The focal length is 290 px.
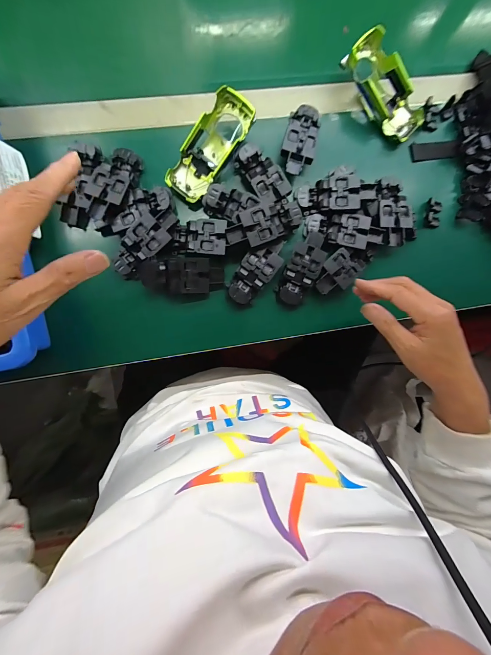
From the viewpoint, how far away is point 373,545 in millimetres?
179

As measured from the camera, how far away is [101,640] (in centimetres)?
12.8

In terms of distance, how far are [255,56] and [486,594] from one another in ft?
1.953

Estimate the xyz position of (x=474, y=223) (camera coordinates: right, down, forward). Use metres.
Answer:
(0.329, -0.149, 0.420)

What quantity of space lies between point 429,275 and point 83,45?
676mm

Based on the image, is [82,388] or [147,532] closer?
[147,532]

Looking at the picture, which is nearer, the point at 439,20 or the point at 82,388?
the point at 439,20

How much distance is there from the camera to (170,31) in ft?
1.514

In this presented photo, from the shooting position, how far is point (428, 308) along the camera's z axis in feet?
0.935

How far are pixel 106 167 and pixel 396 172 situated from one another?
397mm

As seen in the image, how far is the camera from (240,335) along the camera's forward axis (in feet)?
1.337

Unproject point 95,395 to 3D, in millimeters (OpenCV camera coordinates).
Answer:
(-536, 243, 1048)

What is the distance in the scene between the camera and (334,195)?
378mm

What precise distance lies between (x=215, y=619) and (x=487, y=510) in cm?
30.1

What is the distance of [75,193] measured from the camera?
0.353 meters

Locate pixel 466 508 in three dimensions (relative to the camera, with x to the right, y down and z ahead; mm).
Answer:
(229, 188, 304)

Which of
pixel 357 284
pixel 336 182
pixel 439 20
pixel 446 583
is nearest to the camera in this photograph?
pixel 446 583

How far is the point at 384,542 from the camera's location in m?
0.182

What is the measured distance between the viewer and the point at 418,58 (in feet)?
2.357

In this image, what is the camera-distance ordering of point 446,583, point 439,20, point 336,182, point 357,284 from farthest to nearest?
point 439,20, point 336,182, point 357,284, point 446,583

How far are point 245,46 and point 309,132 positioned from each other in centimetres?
15.1

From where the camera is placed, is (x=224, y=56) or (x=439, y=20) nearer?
(x=224, y=56)

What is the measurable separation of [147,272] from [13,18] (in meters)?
0.409
